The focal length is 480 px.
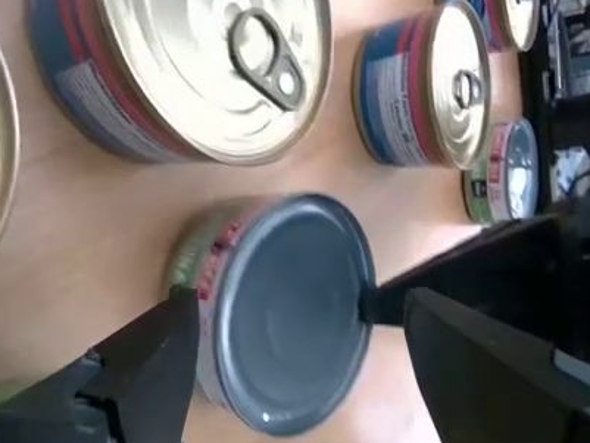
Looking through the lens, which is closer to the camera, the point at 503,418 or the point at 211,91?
the point at 503,418

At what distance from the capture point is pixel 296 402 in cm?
17.4

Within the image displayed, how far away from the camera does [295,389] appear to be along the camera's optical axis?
0.175 m

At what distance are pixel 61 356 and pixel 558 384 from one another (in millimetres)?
125

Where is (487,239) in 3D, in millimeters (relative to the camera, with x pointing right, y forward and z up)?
(73, 191, -7)

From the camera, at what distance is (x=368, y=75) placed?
252mm

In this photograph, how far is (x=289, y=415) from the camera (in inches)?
6.69

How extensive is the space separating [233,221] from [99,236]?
46mm

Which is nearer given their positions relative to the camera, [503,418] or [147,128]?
[503,418]

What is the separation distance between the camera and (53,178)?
0.131m

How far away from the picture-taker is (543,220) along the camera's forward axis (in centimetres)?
17.9

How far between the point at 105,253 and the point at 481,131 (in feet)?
0.757

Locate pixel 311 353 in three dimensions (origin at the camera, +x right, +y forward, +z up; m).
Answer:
(0.006, 0.183, -0.051)

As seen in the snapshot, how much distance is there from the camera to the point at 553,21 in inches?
20.23

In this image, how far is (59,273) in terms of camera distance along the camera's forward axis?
13.3 cm

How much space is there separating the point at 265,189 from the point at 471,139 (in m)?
0.136

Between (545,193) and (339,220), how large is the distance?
417mm

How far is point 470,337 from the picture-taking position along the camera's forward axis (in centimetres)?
8.1

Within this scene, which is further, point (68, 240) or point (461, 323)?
point (68, 240)

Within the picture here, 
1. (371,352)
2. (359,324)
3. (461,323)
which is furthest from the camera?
(371,352)

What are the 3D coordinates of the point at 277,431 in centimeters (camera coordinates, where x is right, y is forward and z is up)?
(-0.6, 16.4, -7.3)

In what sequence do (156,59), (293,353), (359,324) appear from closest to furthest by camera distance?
(156,59), (293,353), (359,324)

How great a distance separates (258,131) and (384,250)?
6.68 inches
